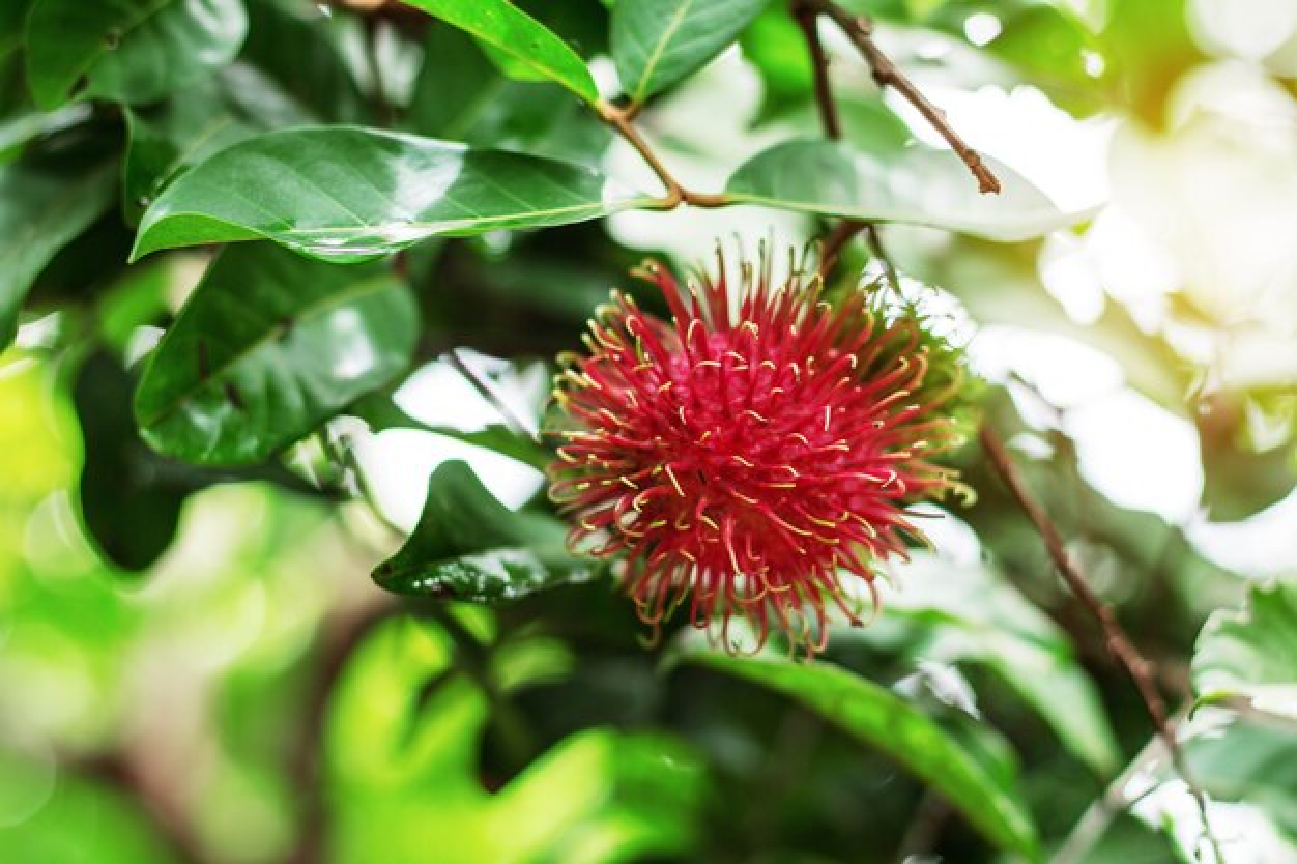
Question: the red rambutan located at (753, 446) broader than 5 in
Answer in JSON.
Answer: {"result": false}

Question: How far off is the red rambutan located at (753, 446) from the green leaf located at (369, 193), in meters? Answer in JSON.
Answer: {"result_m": 0.069}

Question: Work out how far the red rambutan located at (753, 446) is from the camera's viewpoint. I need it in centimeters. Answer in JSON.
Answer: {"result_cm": 30.9}

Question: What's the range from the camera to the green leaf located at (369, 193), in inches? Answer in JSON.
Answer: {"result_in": 11.1}

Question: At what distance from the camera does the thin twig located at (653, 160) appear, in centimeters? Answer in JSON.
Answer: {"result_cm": 29.9}

